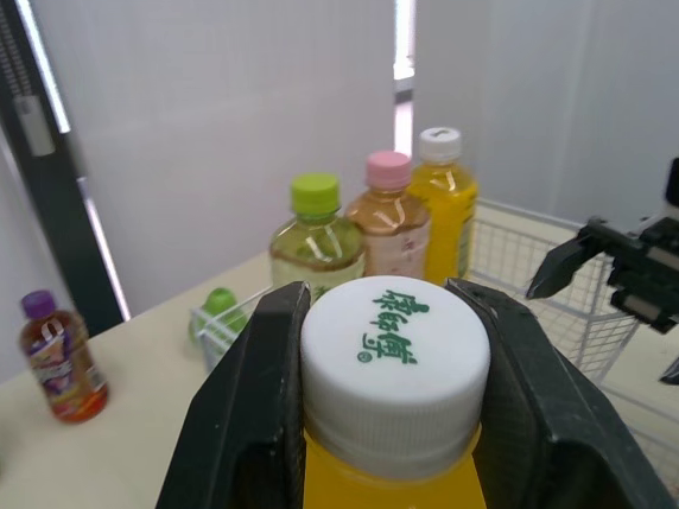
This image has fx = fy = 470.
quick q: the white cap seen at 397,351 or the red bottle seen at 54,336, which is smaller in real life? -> The white cap
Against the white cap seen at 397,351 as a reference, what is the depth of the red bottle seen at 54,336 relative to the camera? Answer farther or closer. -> Farther
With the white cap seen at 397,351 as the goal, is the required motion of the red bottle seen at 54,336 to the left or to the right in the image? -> Right
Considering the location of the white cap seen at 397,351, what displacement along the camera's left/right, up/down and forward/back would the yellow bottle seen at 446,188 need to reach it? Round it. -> Left by 0.08 m / down by 0.06 m / back by 0.29 m
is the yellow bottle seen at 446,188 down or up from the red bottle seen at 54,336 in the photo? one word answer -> Up
